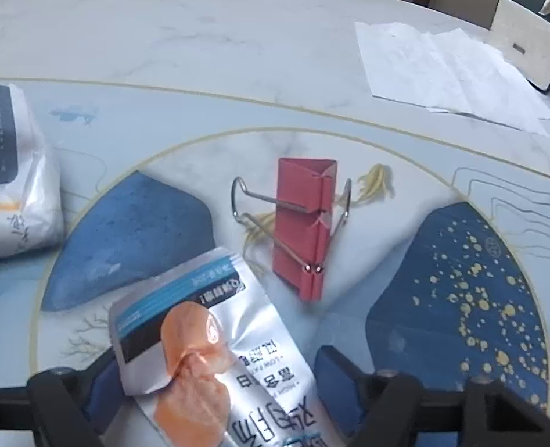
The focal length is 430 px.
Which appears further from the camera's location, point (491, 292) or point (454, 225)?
point (454, 225)

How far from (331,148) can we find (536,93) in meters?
0.269

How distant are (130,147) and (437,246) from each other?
0.178 m

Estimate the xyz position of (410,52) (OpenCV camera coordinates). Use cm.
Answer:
(12.5, -15.4, 35.7)

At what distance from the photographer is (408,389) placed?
0.284ft

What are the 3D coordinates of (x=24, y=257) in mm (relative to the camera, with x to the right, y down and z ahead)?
(-119, 15, 180)

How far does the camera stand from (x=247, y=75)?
0.301m

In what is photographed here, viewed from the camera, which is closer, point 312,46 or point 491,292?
point 491,292

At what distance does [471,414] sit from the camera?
7.1 cm

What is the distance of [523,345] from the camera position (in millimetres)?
182

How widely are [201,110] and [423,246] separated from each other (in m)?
0.158

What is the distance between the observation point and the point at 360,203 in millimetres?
229

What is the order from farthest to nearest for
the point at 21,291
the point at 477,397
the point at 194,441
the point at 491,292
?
the point at 491,292
the point at 21,291
the point at 194,441
the point at 477,397

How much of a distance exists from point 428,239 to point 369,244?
0.114 ft

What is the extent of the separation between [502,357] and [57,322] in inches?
7.95

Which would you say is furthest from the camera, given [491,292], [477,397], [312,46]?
[312,46]

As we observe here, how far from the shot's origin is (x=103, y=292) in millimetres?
175

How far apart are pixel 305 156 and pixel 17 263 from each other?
0.543ft

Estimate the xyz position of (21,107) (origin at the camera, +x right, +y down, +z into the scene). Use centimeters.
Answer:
(-12.0, -5.8, 17.8)

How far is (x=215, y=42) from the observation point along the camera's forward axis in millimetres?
332

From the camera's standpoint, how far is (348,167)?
0.811 ft

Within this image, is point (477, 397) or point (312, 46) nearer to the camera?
point (477, 397)

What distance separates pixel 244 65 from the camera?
1.021ft
